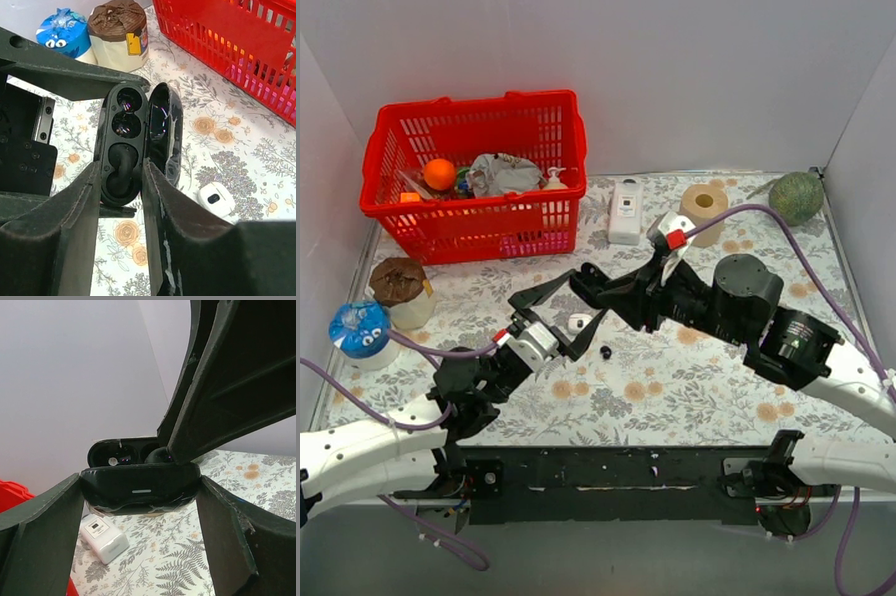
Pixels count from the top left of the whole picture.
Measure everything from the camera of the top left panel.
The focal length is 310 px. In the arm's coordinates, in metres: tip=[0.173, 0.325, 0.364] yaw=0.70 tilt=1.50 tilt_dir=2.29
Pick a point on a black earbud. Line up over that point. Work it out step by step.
Black earbud: at (126, 169)
Where the gripper would land: (123, 172)
Gap right in the image: about 0.002 m
Gap up in the image: about 0.001 m
Image right, in the arm's axes = (cos(yaw), sin(yaw)) = (cos(0.70), sin(0.70)) = (0.765, 0.644)
Image up, in the arm's axes = (-sin(yaw), cos(yaw)) = (-0.644, 0.765)
Move = gap right * image right + gap up * image up = 0.002 * (0.765, 0.644) + 0.001 * (-0.644, 0.765) = (0.001, 0.002) m
New position = tip + move = (0.173, 0.325) + (0.001, 0.002) = (0.174, 0.327) m
Distance to move = sqrt(0.001^2 + 0.002^2) = 0.002 m
Already lined up (within 0.02 m)? 0.002 < 0.02, so yes
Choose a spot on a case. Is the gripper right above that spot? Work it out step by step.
Case: at (126, 119)
Where the gripper would land: (123, 172)
Gap right in the image: about 0.002 m
Gap up in the image: about 0.029 m
Image right, in the arm's axes = (cos(yaw), sin(yaw)) = (cos(0.70), sin(0.70)) = (0.765, 0.644)
Image up, in the arm's axes = (-sin(yaw), cos(yaw)) = (-0.644, 0.765)
Move = gap right * image right + gap up * image up = 0.002 * (0.765, 0.644) + 0.029 * (-0.644, 0.765) = (-0.017, 0.023) m
New position = tip + move = (0.173, 0.325) + (-0.017, 0.023) = (0.156, 0.348) m
Distance to move = sqrt((-0.017)^2 + 0.023^2) = 0.029 m
Lined up (within 0.02 m)? 0.029 >= 0.02, so no
